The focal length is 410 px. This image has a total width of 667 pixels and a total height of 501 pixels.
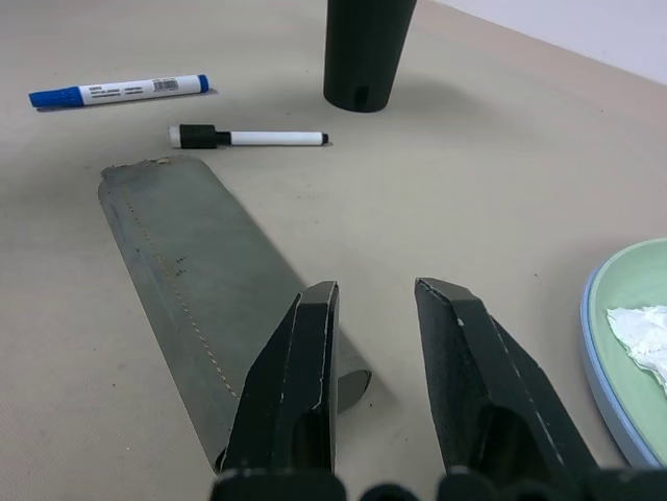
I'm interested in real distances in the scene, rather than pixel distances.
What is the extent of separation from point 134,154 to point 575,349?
26.4cm

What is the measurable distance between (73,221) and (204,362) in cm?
13.3

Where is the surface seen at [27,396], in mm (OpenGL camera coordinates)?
(-102, -49, -138)

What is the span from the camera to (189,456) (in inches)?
5.17

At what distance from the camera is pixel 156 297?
157 millimetres

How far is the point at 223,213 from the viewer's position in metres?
0.199

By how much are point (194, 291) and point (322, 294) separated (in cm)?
8.6

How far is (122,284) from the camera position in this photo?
0.593ft

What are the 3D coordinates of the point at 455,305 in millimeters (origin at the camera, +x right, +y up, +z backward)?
(24, -10, -77)

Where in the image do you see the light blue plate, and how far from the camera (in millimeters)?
(603, 367), 134 millimeters

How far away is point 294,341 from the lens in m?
0.072

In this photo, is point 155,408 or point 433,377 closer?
point 433,377

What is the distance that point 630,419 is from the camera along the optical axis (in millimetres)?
122

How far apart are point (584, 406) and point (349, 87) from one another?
0.889 feet

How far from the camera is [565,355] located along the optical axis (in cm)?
17.9

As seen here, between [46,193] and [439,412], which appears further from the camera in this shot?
[46,193]

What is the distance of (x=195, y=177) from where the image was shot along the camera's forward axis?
21.7cm

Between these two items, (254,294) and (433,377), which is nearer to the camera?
(433,377)
